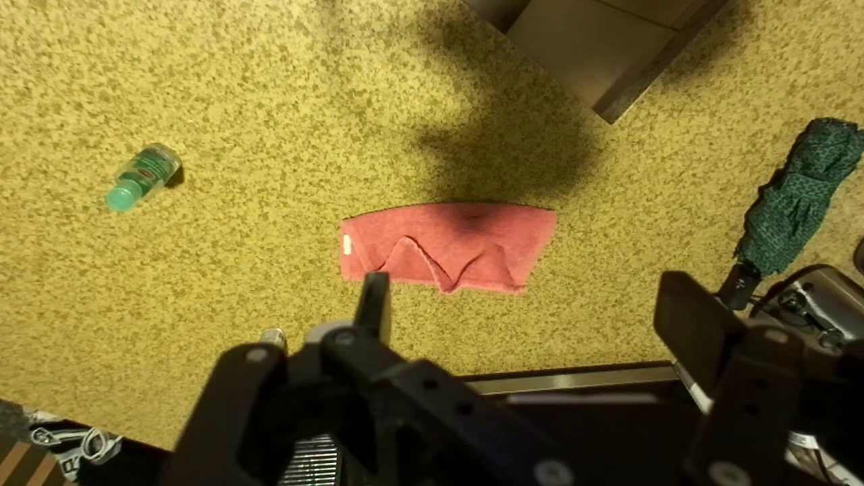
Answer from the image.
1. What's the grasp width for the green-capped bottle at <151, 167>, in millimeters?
44
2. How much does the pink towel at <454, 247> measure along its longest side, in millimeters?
260
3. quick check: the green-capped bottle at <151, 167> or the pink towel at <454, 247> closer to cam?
green-capped bottle
